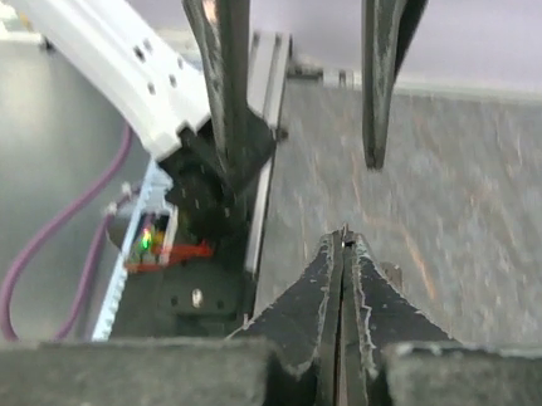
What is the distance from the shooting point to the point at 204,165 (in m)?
0.423

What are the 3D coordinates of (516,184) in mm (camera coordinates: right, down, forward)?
(276, -21, 580)

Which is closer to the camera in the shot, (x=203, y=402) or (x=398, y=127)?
(x=203, y=402)

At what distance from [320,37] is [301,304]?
677 mm

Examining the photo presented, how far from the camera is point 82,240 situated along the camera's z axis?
21.21 inches

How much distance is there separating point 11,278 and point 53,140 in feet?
0.551

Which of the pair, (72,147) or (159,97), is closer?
(159,97)

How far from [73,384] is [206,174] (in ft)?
1.301

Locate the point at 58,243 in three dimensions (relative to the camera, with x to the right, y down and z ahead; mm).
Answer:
(-194, 37, 538)

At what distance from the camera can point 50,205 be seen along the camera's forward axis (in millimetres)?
565

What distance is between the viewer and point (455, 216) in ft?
1.821

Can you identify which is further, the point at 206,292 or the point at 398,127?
the point at 398,127

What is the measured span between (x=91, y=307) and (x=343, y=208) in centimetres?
25.3

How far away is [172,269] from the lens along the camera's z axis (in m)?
0.509

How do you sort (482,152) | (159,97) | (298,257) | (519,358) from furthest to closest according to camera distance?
(482,152), (298,257), (159,97), (519,358)

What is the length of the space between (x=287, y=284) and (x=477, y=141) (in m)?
0.293

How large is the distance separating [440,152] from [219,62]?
51.0 centimetres

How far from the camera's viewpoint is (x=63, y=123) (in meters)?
0.630

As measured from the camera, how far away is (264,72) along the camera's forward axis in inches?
27.08

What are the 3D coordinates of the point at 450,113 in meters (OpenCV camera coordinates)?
(0.223, -0.110, 0.646)

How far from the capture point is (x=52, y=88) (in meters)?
0.665

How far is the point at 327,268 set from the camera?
0.368 ft

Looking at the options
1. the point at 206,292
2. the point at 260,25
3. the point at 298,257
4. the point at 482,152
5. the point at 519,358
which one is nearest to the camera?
the point at 519,358
